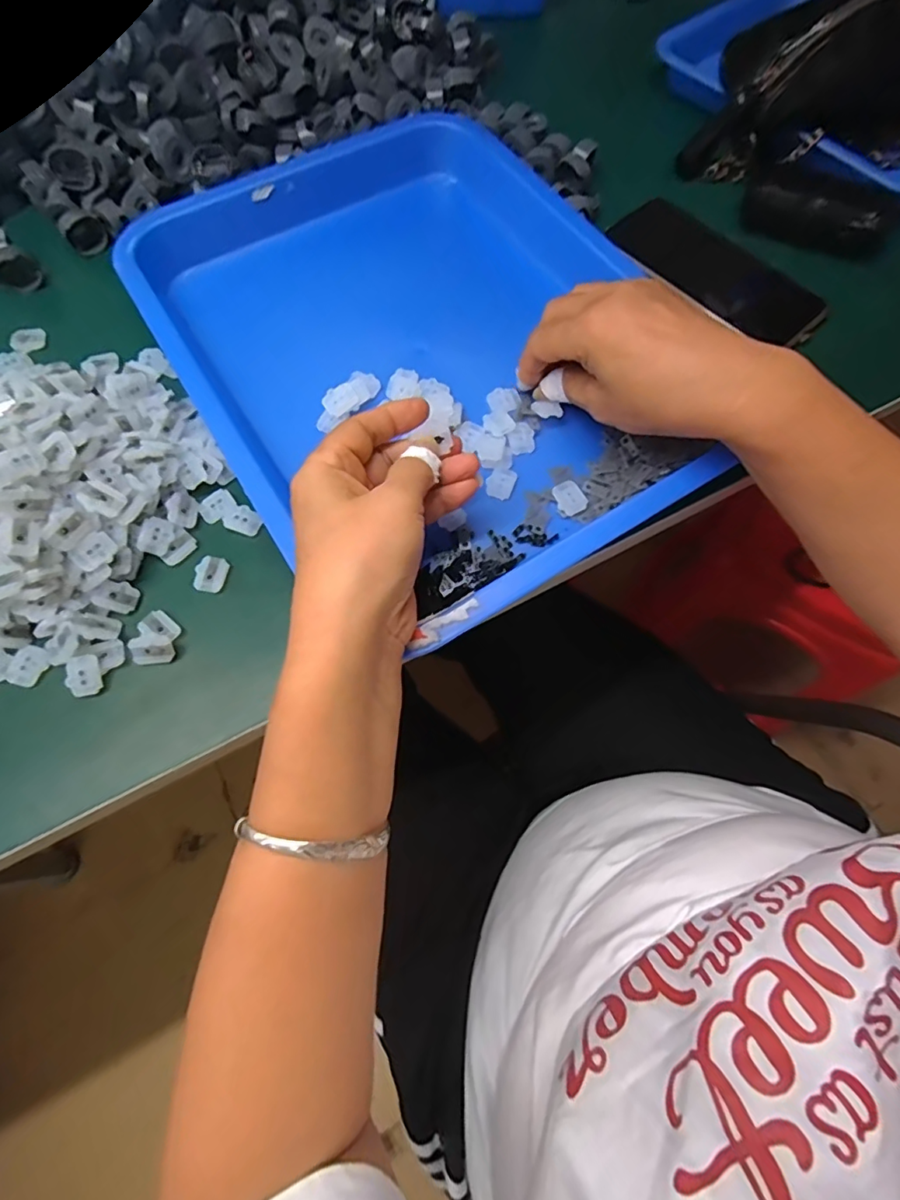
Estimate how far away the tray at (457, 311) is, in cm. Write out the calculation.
Edges: (307, 152), (556, 583)
Physical size ≈ 34.2 cm
Size in pixels = √((556 − 307)² + (583 − 152)²) = 498 px
Focal length ≈ 530 px
Distance from the camera = focal length × physical size ÷ size in pixels = 530 × 34.2 ÷ 498 = 36.4 cm
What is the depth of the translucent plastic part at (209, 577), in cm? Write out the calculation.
Edges: (211, 556), (211, 594)
Physical size ≈ 2.2 cm
Size in pixels = 594 − 556 = 38 px
Distance from the camera = focal length × physical size ÷ size in pixels = 530 × 2.2 ÷ 38 = 30.7 cm
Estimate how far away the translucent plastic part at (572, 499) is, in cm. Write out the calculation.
Edges: (558, 483), (579, 515)
Physical size ≈ 2.3 cm
Size in pixels = √((579 − 558)² + (515 − 483)²) = 38 px
Distance from the camera = focal length × physical size ÷ size in pixels = 530 × 2.3 ÷ 38 = 32.1 cm
